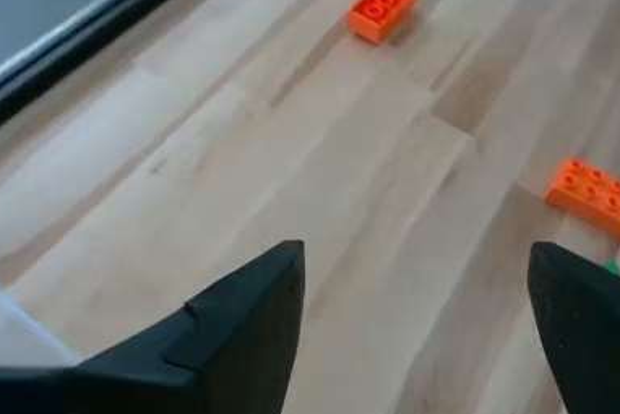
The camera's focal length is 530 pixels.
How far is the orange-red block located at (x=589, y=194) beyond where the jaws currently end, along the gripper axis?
~239 mm
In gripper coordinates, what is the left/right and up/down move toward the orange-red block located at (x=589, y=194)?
135 mm right and 79 mm down
